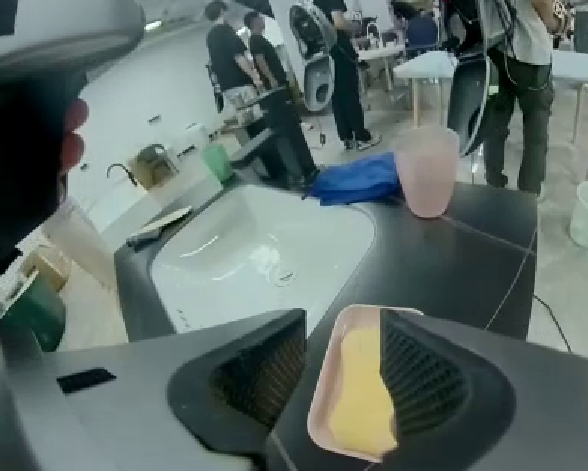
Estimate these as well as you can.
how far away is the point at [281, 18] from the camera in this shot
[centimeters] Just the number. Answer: 268.7
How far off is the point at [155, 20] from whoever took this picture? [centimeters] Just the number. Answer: 272.9
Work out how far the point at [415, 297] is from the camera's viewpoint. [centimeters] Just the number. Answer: 21.7
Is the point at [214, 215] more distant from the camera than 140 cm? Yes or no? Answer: no
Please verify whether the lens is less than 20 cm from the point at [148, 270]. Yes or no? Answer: no
